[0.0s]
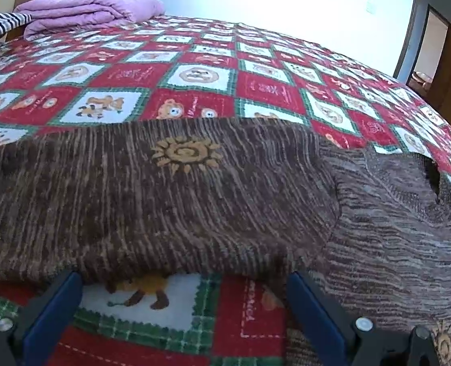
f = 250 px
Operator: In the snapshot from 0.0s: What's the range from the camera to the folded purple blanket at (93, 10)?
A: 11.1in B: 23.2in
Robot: B
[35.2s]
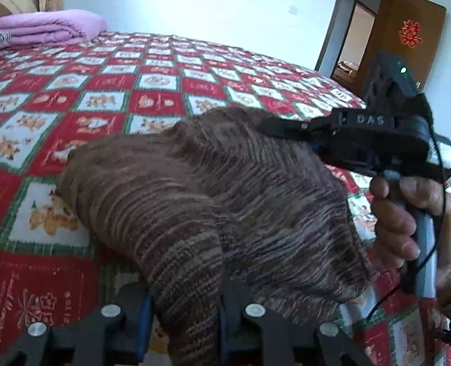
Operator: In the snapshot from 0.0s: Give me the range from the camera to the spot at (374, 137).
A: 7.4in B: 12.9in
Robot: B
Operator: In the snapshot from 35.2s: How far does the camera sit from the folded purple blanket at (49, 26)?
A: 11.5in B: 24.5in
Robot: B
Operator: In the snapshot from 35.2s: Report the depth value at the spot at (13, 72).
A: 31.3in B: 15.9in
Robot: B
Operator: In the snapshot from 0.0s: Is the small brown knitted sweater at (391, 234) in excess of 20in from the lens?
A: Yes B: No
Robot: B
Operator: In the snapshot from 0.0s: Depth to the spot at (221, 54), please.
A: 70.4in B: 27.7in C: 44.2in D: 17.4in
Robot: D
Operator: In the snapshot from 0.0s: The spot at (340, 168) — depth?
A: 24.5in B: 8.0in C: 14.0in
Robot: B
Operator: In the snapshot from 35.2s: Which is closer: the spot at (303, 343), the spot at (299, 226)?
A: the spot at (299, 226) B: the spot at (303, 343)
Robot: B
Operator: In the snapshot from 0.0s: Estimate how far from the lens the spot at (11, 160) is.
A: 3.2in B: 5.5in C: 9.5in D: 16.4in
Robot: B
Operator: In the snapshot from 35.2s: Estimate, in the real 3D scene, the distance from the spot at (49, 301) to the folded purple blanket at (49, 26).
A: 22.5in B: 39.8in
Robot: B
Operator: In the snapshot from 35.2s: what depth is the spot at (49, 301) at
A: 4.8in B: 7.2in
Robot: A
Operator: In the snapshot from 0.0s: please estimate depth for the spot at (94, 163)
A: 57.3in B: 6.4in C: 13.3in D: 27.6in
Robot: B
